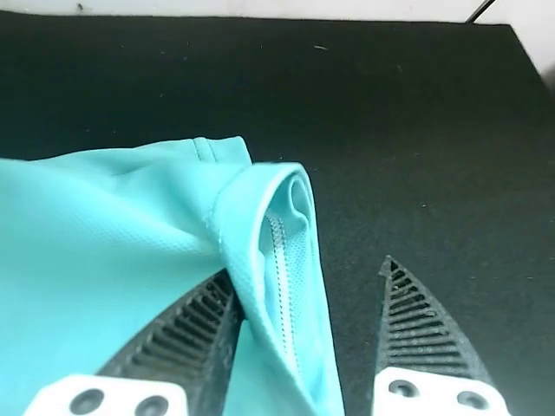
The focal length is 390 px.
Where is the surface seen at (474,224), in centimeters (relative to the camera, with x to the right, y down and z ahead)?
(12.4, 1.3, 24.3)

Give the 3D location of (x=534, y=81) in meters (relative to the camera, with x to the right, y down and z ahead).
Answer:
(0.202, -0.093, 0.304)

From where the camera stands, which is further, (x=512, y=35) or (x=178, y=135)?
(x=512, y=35)

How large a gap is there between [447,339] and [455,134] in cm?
21.0

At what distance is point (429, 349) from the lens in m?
0.088

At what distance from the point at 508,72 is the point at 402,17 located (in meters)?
0.091

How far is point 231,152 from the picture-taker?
0.220 metres

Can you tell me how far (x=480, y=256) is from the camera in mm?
235

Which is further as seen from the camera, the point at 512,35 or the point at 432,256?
the point at 512,35

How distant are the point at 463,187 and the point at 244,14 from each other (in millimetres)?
187

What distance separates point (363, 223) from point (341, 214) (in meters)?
0.014

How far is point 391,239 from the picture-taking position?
227 mm

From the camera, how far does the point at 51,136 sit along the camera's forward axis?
0.211m

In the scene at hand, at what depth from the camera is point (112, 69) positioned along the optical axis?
0.769 ft

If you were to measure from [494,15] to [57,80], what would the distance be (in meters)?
0.329

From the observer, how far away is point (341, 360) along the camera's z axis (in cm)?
19.6

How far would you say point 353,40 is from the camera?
0.929 feet

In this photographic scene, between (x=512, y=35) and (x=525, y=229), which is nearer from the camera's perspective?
(x=525, y=229)

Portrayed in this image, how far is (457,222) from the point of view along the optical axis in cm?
24.1

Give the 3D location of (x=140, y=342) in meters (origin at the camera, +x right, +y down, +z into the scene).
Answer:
(-0.029, 0.031, 0.088)

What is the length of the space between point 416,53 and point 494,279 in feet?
0.549
